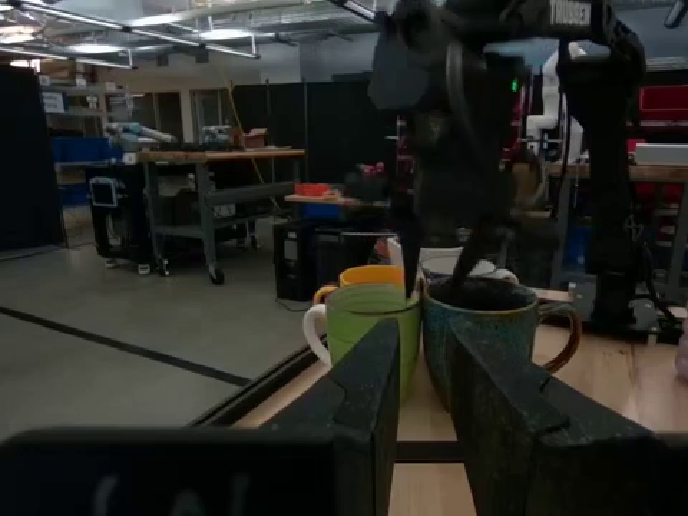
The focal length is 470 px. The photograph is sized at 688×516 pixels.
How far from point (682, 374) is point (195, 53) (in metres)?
5.977

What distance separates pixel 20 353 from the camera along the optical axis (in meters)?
2.575

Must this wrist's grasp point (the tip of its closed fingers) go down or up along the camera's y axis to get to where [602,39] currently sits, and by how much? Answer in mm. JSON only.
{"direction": "up", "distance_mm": 250}

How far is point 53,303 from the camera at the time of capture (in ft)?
10.810

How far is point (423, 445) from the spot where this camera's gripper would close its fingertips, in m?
0.309

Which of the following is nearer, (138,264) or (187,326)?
(187,326)

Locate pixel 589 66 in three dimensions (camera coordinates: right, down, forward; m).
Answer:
(0.283, -0.221, 0.509)

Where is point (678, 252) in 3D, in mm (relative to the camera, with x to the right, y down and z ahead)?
(1647, -25, 2127)

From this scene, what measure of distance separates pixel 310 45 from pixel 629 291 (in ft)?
17.693

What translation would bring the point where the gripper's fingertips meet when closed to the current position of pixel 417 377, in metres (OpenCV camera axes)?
(0.056, 0.104, 0.365)

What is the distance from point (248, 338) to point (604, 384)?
235.8 centimetres

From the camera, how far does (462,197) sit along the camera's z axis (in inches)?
12.83

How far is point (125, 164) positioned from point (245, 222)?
3.426 feet

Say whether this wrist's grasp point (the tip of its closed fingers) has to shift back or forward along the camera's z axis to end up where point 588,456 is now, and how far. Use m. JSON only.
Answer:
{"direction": "back", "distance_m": 0.062}

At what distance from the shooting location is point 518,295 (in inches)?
16.17

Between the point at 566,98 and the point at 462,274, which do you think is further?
the point at 566,98

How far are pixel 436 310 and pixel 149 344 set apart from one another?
2562 millimetres

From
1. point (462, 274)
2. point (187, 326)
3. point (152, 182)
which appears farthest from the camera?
point (152, 182)

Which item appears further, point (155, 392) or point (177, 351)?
point (177, 351)

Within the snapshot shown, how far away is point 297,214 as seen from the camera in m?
3.549

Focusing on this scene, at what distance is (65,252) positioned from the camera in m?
4.624

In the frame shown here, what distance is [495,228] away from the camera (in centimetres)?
35.1

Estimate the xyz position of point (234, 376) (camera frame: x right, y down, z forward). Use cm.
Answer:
(-52.6, 57.4, 230.1)

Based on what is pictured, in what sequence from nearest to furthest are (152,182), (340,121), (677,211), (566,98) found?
1. (566,98)
2. (677,211)
3. (152,182)
4. (340,121)

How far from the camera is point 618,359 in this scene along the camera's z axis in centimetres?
59.6

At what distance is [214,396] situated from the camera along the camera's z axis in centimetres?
212.1

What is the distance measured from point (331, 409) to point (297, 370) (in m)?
0.548
